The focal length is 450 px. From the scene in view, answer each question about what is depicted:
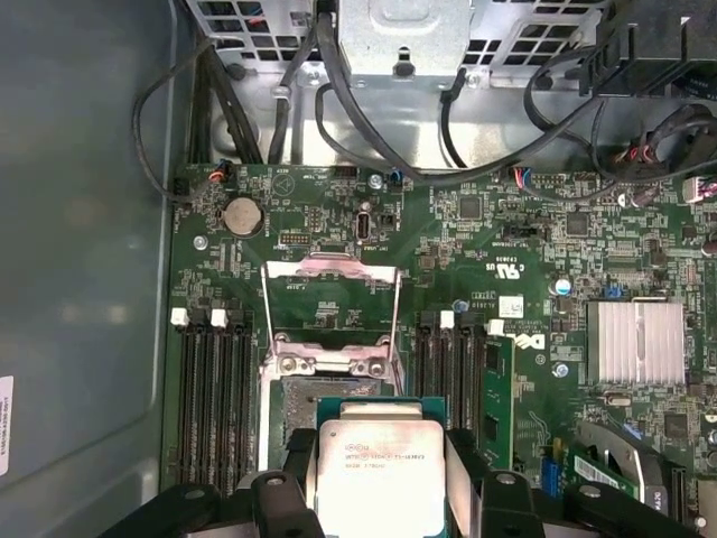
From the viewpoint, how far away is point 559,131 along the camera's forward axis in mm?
225

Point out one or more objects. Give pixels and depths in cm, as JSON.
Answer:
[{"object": "finned heatsink", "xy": [636, 342], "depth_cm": 22.4}, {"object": "cpu cover", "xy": [331, 270], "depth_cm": 24.0}]

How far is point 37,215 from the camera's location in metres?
0.147

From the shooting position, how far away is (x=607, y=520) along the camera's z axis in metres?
0.096

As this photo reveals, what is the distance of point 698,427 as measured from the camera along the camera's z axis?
0.231m

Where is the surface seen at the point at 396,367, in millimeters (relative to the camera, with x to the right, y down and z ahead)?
(21, 48, 229)

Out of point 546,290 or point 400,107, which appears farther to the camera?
point 400,107

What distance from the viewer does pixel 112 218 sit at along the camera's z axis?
19.1cm

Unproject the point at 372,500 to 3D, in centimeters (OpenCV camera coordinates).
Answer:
(0.6, 7.5, 14.7)

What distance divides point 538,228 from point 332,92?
14.1cm

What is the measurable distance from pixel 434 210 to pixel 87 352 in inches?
6.93

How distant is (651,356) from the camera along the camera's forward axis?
223 mm

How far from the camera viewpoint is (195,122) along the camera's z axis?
0.856ft

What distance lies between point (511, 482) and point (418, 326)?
129mm

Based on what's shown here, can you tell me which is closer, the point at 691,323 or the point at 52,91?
the point at 52,91

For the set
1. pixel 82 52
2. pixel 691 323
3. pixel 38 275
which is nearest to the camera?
pixel 38 275

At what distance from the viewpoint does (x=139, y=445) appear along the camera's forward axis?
217 mm

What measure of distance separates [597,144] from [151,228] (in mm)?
252
